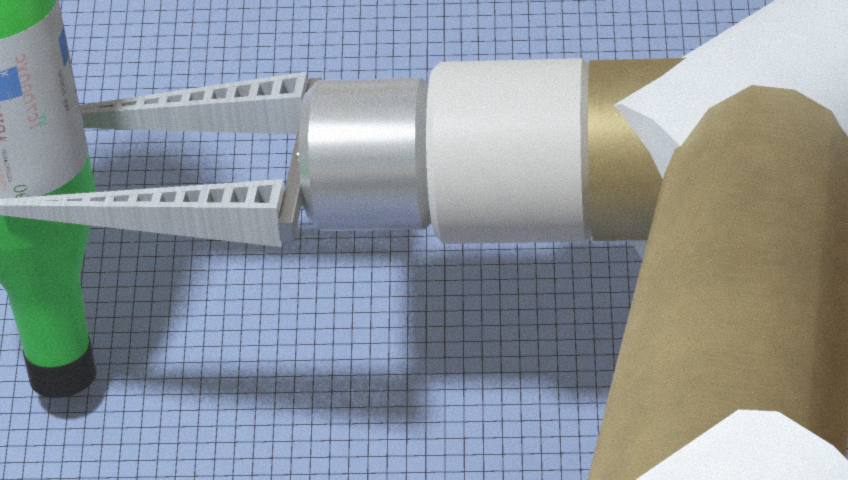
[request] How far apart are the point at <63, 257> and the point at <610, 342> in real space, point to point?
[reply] 25.0 centimeters
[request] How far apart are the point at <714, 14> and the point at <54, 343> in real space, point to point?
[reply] 37.6 centimeters
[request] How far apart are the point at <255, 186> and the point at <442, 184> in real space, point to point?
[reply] 7.5 centimeters
